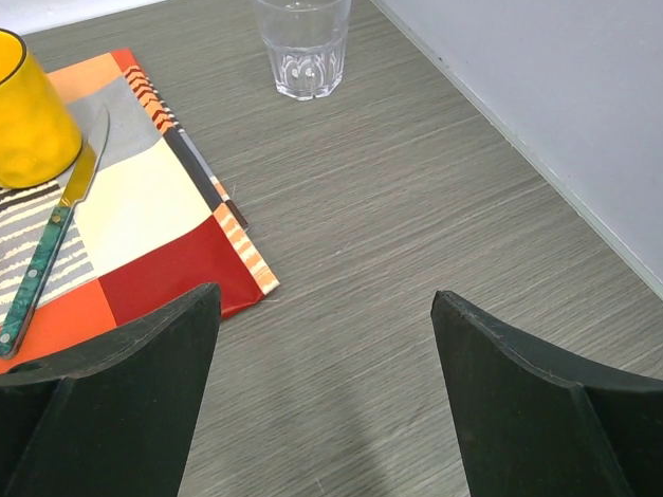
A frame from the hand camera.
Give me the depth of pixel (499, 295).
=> 11.0 in
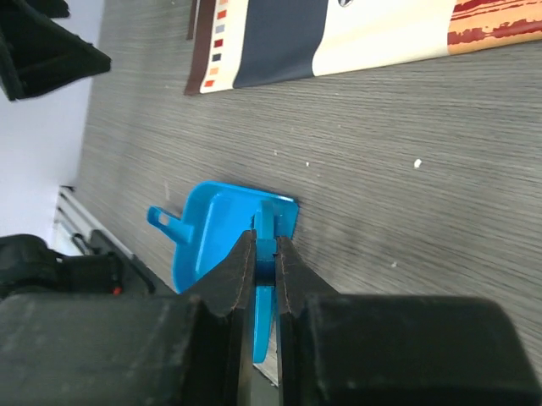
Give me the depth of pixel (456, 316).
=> 1.3 in
